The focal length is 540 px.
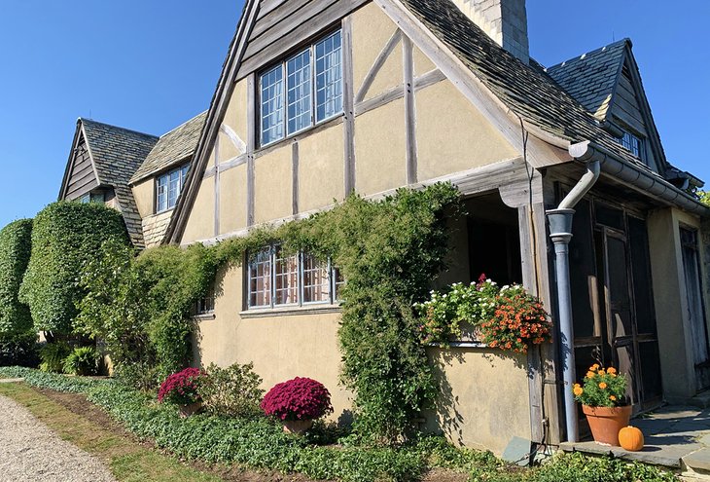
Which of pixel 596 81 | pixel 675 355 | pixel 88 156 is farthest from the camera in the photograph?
pixel 88 156

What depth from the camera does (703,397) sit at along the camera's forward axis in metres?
8.34

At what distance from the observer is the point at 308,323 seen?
31.2ft

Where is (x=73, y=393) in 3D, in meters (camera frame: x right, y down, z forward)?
(-6.82, 3.70, 13.07)

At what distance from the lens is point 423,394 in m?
7.23

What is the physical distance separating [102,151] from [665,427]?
64.9 feet

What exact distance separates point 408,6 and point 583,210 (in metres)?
4.11

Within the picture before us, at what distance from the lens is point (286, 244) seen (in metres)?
9.85

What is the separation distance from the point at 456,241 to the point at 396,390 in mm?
2475

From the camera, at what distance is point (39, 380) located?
48.6 ft

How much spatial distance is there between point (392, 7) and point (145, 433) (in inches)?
319

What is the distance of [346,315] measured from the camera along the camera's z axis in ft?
25.8

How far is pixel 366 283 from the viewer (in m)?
7.72

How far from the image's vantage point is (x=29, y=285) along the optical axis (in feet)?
54.7

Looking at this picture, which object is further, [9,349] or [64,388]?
[9,349]

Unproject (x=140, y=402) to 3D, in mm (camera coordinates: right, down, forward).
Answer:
(-4349, 3274, 10945)

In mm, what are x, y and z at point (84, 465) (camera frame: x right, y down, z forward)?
(-3840, 3185, 7652)

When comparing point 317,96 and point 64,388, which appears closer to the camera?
point 317,96

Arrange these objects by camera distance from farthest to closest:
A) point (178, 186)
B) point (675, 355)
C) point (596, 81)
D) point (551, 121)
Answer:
point (178, 186) → point (596, 81) → point (675, 355) → point (551, 121)

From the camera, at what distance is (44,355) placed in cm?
1775

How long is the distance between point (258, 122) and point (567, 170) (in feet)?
22.7

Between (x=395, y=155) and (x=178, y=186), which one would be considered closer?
(x=395, y=155)

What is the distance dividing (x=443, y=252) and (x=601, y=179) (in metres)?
2.28
